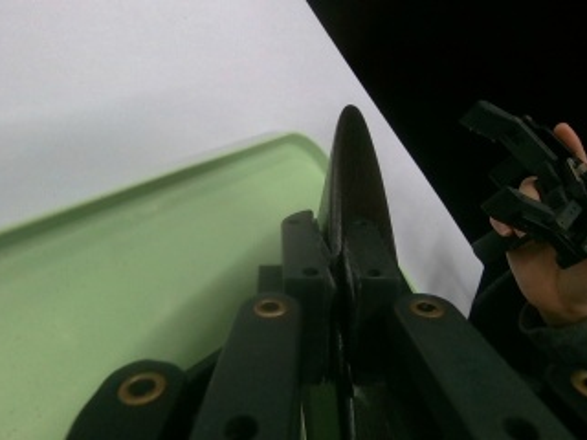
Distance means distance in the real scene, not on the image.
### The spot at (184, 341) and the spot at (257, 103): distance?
217 mm

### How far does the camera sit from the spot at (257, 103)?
339 mm

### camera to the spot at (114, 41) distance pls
254 mm

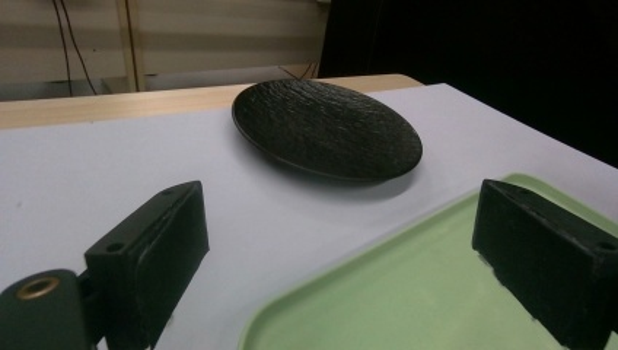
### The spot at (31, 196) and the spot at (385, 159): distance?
290 mm

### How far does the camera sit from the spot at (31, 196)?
210 mm

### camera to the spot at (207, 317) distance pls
171 mm

